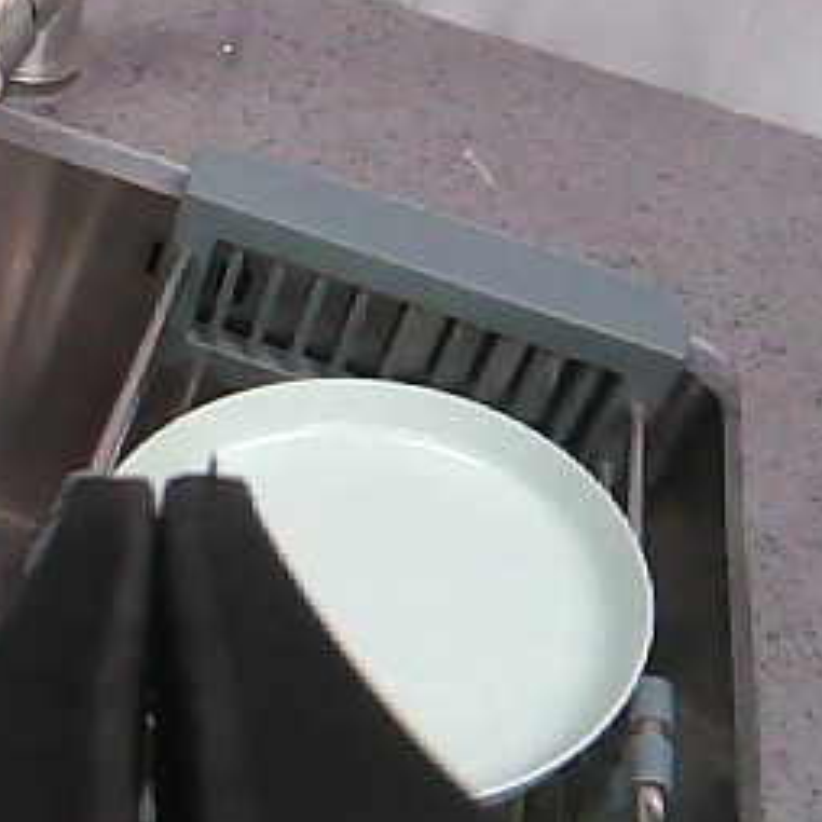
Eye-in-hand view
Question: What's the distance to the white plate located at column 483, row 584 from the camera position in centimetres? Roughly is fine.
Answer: The depth is 55 centimeters.

